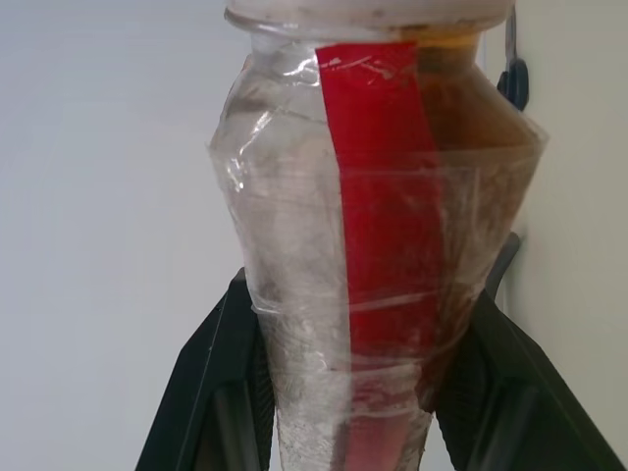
**What's the z-distance of the spot at (394, 359) from the camera? A rough figure will do. Reply in plain English.**
The spot at (394, 359) lies at roughly 0.06 m from the camera.

**What's the z-distance of the spot at (514, 341) from the camera? A rough figure will do. Reply in plain English.**
The spot at (514, 341) lies at roughly 0.06 m from the camera.

**What's the z-distance of the spot at (388, 344) from the camera? A rough figure will do. Reply in plain English.**
The spot at (388, 344) lies at roughly 0.06 m from the camera.

**What's the z-distance of the spot at (392, 387) from the camera? A rough figure will do. Reply in plain English.**
The spot at (392, 387) lies at roughly 0.07 m from the camera.

**What's the z-distance of the spot at (296, 434) from the camera? A rough figure will do. Reply in plain English.**
The spot at (296, 434) lies at roughly 0.08 m from the camera.

**What's the z-distance of the spot at (337, 428) from the camera? A rough figure will do. Reply in plain English.**
The spot at (337, 428) lies at roughly 0.07 m from the camera.

